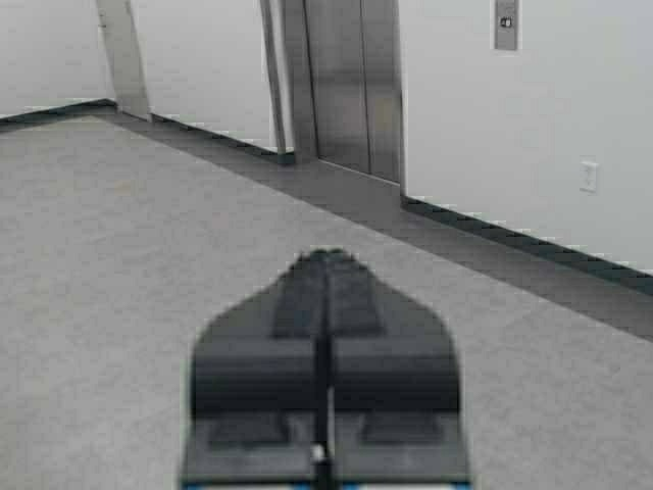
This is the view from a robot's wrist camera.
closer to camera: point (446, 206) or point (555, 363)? point (555, 363)
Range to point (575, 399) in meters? 1.92 m
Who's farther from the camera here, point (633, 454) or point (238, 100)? point (238, 100)
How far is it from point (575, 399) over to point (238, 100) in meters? 3.19 m
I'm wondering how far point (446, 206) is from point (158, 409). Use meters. 1.65 m
